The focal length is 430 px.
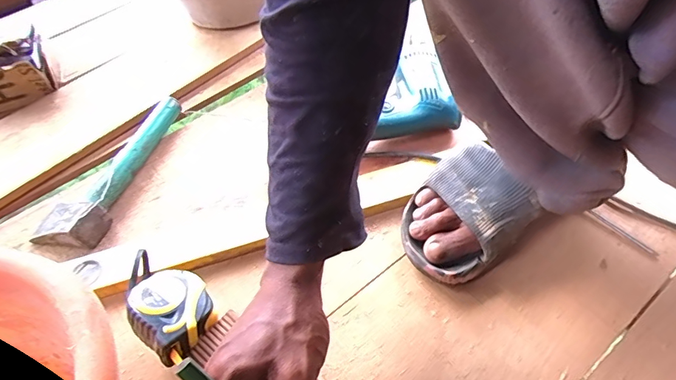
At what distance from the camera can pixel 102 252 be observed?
48.6 cm

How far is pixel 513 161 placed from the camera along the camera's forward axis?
35.8cm

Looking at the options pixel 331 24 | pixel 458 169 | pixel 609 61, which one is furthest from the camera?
pixel 458 169

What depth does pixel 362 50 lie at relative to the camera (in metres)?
0.30

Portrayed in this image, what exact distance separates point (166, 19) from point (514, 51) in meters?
1.26

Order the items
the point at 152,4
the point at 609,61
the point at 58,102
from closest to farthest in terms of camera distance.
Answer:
the point at 609,61, the point at 58,102, the point at 152,4

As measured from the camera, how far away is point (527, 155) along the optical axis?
35.3cm

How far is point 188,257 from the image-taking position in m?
0.48

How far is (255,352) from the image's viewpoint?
0.28m

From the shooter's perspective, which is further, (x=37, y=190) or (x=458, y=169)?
(x=37, y=190)

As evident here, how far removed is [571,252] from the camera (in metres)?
0.46

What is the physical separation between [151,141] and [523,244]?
50.5 cm

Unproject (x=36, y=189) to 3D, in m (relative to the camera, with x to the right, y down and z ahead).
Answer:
(-0.410, -0.001, 0.584)

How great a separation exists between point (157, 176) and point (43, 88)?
314 millimetres

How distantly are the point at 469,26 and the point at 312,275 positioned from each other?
0.19 metres

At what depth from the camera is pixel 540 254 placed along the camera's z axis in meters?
0.46

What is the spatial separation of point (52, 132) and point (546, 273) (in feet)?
2.37

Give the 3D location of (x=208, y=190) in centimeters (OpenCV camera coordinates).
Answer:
(-16.6, 0.1, 55.1)

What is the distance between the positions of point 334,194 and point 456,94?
0.11m

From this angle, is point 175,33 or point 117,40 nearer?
point 117,40

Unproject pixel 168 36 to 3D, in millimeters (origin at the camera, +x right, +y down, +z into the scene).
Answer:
(-514, -468, 1301)

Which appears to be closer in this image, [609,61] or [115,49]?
[609,61]

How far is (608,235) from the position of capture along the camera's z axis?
1.519 ft
